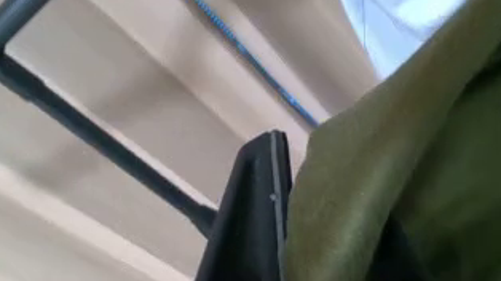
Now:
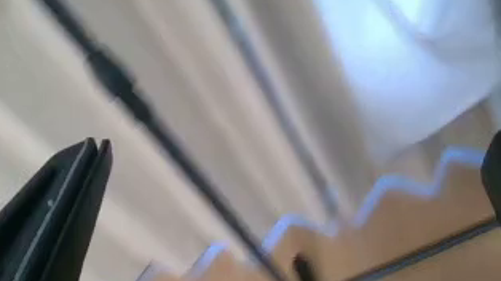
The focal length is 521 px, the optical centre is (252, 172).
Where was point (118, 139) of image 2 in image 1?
hidden
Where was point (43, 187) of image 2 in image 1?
on the gripper
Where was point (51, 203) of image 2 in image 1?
on the gripper
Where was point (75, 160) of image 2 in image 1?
on the gripper
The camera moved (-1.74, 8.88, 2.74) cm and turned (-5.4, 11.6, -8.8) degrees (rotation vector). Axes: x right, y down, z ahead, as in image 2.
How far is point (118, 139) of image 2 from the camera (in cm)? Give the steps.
Match in image 1: hidden, so can't triangulate
Depth ≈ 100.2 cm
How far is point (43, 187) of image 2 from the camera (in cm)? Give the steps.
Match in image 1: it moves with the camera, so can't triangulate
Depth ≈ 13.1 cm
